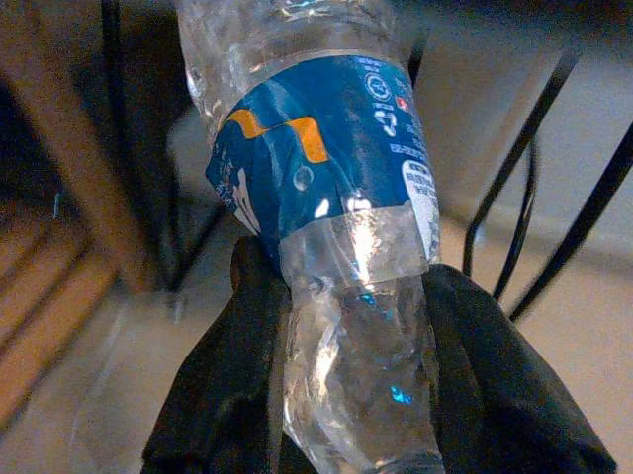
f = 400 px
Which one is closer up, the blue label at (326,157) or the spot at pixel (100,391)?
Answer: The blue label at (326,157).
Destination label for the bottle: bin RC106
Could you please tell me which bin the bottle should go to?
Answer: The bottle should go to bin RC106.
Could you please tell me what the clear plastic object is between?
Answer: Two dark gripper fingers
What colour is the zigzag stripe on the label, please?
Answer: Orange
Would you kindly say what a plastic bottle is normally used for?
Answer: It is normally used for holding drinks such as water.
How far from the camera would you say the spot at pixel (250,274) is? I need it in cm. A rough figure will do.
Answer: 8 cm.
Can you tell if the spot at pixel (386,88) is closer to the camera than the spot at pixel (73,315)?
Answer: Yes.
